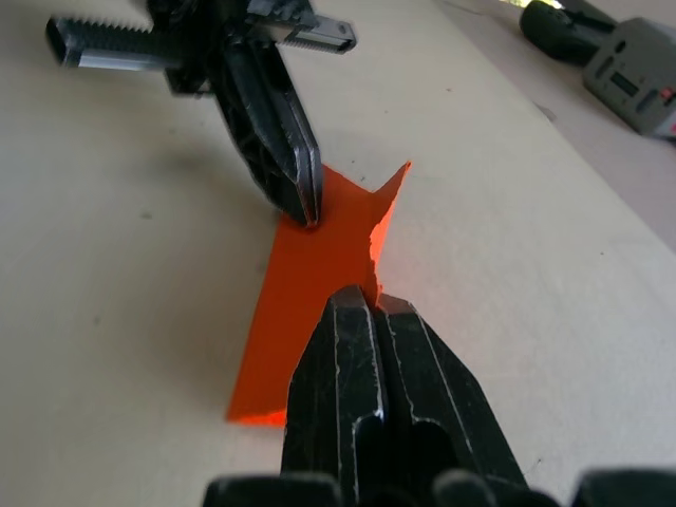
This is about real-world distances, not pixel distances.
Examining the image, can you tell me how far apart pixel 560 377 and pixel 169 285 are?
0.16 meters

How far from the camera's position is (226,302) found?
0.486ft

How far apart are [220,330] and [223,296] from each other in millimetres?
14

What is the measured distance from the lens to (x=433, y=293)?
183 millimetres

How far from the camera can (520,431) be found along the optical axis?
0.15 m

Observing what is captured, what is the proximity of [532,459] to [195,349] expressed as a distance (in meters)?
0.12

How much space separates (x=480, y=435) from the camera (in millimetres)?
58

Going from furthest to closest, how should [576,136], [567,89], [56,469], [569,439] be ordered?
1. [567,89]
2. [576,136]
3. [569,439]
4. [56,469]

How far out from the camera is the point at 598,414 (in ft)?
0.55

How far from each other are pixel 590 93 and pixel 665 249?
237 millimetres

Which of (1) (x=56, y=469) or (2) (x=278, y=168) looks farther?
(2) (x=278, y=168)

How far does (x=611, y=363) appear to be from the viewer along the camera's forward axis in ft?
0.62

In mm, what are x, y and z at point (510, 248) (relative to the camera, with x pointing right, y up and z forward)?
(93, 1, 220)

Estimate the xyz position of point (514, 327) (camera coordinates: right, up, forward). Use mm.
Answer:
(80, -35, 185)

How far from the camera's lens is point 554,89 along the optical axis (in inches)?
15.78

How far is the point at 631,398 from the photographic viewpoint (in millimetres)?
179

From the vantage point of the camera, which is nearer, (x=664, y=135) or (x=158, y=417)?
(x=158, y=417)

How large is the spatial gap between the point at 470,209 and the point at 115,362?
7.34 inches

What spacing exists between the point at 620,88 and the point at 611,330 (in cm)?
29.4

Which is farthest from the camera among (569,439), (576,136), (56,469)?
(576,136)

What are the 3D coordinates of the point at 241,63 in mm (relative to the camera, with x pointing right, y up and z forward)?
(-37, 72, 158)

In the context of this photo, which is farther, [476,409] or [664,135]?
[664,135]

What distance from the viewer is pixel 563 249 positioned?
23.4 centimetres
